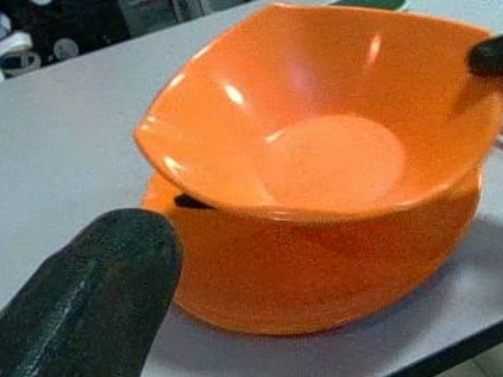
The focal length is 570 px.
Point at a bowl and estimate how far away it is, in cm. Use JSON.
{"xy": [319, 113], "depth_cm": 36.1}
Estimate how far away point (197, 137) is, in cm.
31.9
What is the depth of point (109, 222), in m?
0.086
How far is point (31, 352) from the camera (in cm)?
6.0
